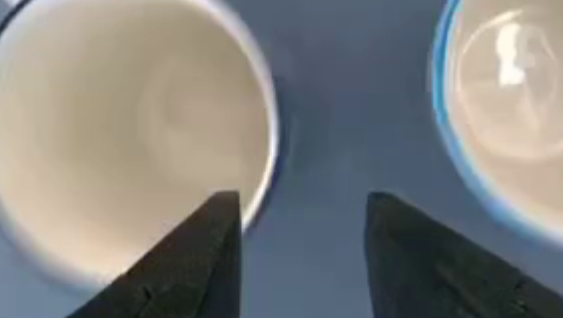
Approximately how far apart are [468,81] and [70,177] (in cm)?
14.6

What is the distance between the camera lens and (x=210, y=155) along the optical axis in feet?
0.838

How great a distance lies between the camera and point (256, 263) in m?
0.268

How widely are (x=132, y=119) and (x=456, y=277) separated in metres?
0.178

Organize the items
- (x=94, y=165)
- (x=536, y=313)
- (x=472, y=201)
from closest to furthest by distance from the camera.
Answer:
(x=536, y=313) < (x=94, y=165) < (x=472, y=201)

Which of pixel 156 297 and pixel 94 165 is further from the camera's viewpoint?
pixel 94 165

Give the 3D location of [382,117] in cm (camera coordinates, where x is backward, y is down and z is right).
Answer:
(-25.5, -1.7, 3.9)

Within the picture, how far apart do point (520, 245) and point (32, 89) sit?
185mm

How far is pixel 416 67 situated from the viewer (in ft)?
0.823

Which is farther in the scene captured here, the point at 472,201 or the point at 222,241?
the point at 472,201

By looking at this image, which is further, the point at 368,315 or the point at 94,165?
the point at 368,315

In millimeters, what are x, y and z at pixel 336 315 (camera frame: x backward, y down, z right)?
(-266, 62, 21)

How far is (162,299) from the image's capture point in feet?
0.228

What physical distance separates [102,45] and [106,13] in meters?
0.017

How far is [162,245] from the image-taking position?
0.279 ft

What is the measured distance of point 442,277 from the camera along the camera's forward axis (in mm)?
77

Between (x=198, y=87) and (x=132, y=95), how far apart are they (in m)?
0.028

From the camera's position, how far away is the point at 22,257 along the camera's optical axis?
28.1 centimetres

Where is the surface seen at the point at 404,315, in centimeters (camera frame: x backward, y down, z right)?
(-9.0, 2.1, 1.6)

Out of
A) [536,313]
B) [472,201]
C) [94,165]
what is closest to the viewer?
[536,313]

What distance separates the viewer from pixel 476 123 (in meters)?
0.244

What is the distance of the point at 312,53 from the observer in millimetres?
255

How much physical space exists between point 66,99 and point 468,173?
117mm
